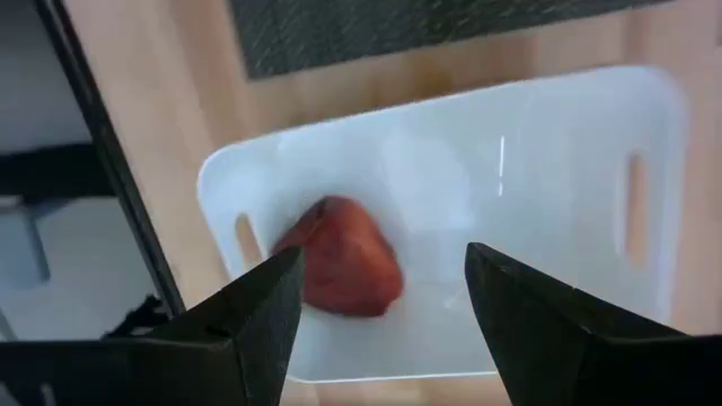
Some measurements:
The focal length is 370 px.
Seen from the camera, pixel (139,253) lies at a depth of 32.1 cm.
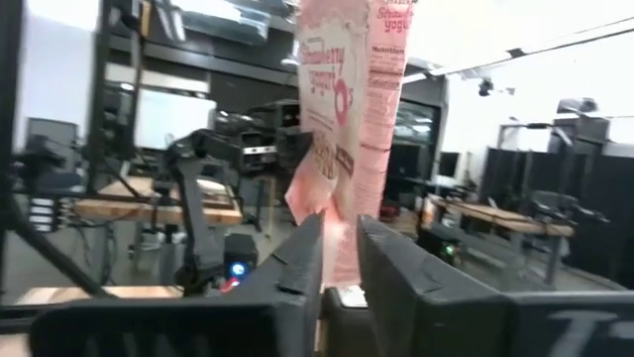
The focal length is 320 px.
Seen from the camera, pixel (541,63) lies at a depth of 380.0 cm.
